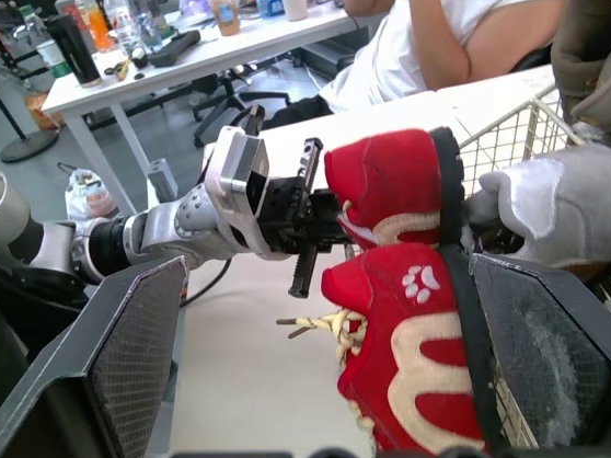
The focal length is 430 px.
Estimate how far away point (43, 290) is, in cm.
32.3
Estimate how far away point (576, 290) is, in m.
0.072
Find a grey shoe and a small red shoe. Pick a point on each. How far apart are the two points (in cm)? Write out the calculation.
Grey shoe: at (601, 49), depth: about 21.3 cm
Small red shoe: at (394, 182), depth: about 20.8 cm
Offset in the image plane: about 12.8 cm
Depth offset = 21.3 - 20.8 = 0.5 cm
Distance = sqrt(offset in the image plane^2 + depth offset^2) = sqrt(12.8^2 + 0.5^2) = 12.8 cm
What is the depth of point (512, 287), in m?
0.085
